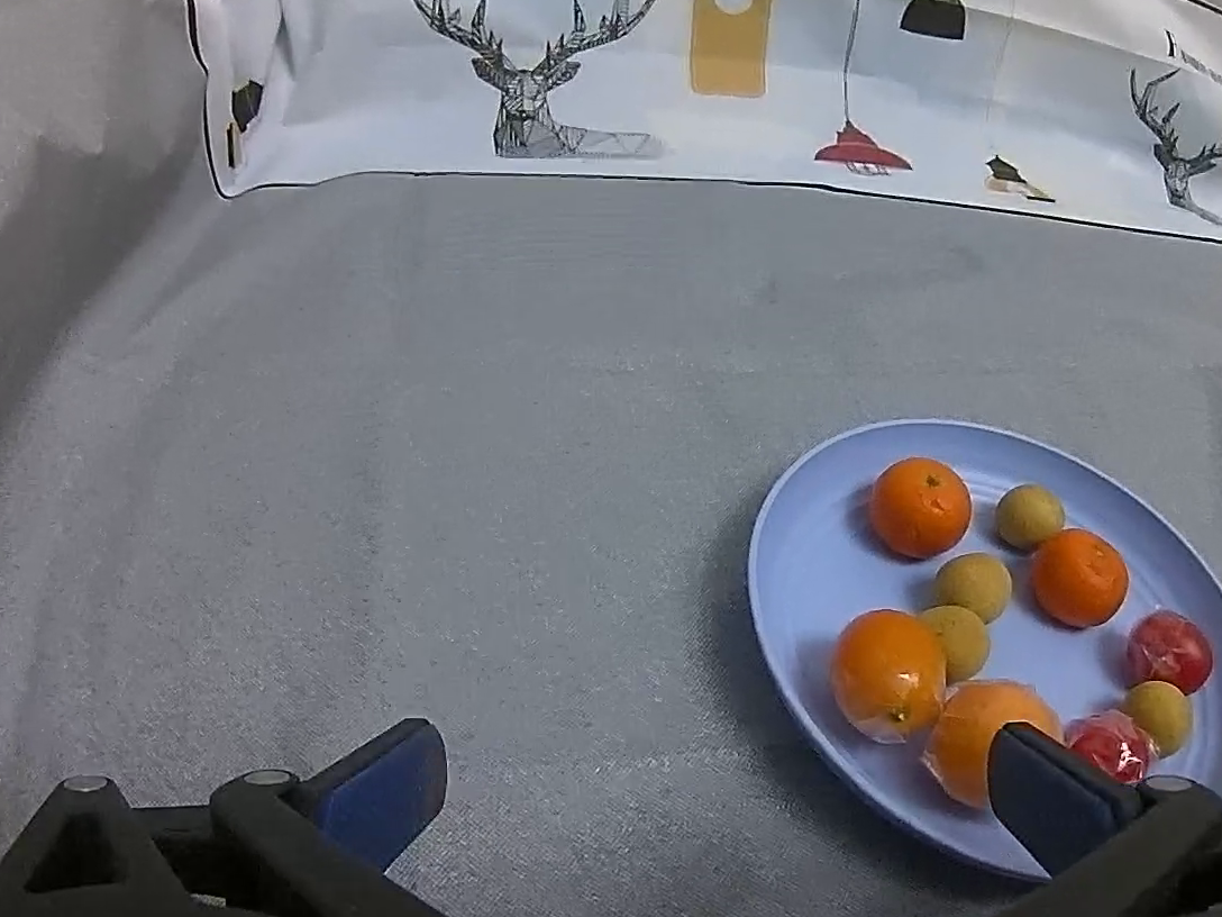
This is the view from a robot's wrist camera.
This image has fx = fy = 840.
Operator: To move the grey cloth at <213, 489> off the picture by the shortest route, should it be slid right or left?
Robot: left
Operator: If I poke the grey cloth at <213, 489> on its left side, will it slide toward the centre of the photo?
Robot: yes
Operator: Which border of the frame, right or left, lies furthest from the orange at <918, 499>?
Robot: left
